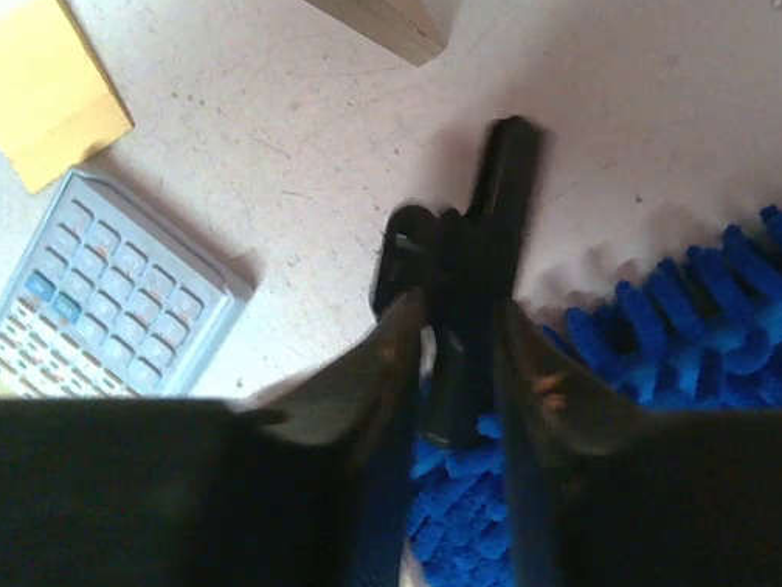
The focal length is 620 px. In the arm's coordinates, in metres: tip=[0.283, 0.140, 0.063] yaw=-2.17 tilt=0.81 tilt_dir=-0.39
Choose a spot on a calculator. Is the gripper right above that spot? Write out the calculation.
Calculator: pixel (115, 308)
Going straight down, the gripper lands at: (478, 293)
Error right in the image ≈ -0.134 m
Error up in the image ≈ -0.014 m
Image right, in the arm's axes = (cos(yaw), sin(yaw)) = (cos(-2.17), sin(-2.17)) = (-0.564, -0.826)
Image up, in the arm's axes = (-sin(yaw), cos(yaw)) = (0.826, -0.564)
Move = error right * image right + error up * image up = -0.134 * (-0.564, -0.826) + (-0.014) * (0.826, -0.564) = (0.064, 0.119) m
New position = tip + move = (0.283, 0.140) + (0.064, 0.119) = (0.347, 0.259) m
Length of the move = sqrt(0.064^2 + 0.119^2) = 0.135 m
Lined up (within 0.02 m)? 0.135 >= 0.02, so no
